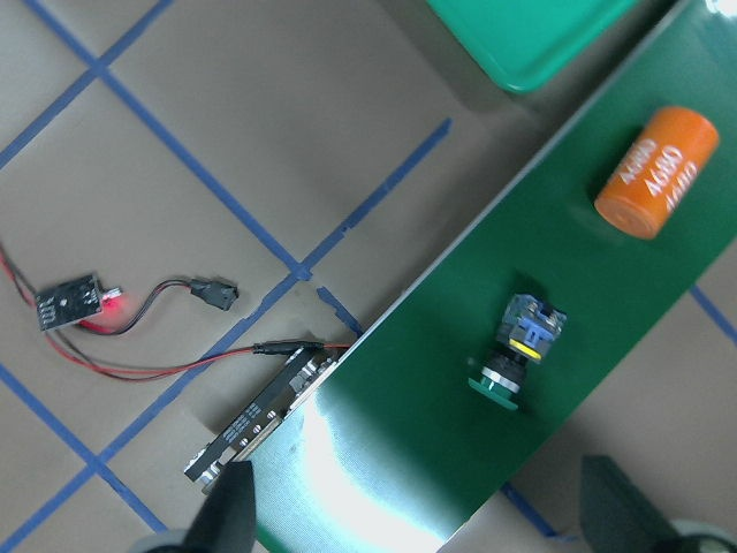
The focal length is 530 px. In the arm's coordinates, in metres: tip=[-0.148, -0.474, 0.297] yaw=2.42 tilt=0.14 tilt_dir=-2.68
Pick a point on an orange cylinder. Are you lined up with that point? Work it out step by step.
Orange cylinder: at (666, 158)
Going straight down, the gripper lands at: (374, 364)
Gap right in the picture ≈ 0.208 m
Gap up in the picture ≈ 0.144 m
Picture right, in the arm's axes = (cos(yaw), sin(yaw)) = (cos(2.42), sin(2.42)) = (-0.751, 0.661)
Picture up, in the arm's axes = (-sin(yaw), cos(yaw)) = (-0.661, -0.751)
Move = gap right · picture right + gap up · picture up = 0.208 · (-0.751, 0.661) + 0.144 · (-0.661, -0.751) = (-0.251, 0.029) m
New position = tip + move = (-0.148, -0.474) + (-0.251, 0.029) = (-0.399, -0.445) m
Distance to move = √((-0.251)² + 0.029²) = 0.253 m
Lined up (within 0.02 m)? 0.253 ≥ 0.02, so no
